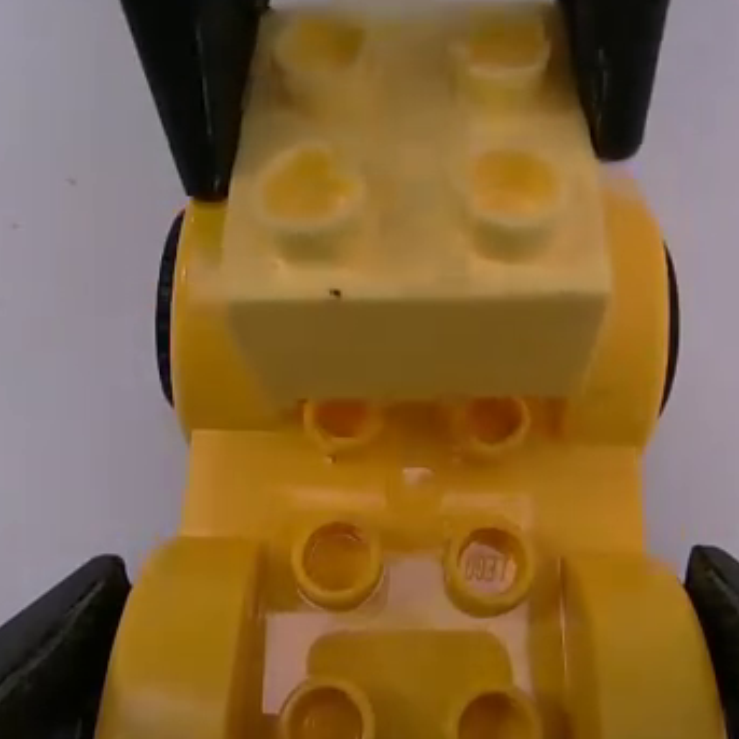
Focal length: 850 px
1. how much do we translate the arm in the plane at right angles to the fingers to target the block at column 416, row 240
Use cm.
Right by 0.0 cm, then up by 4.5 cm
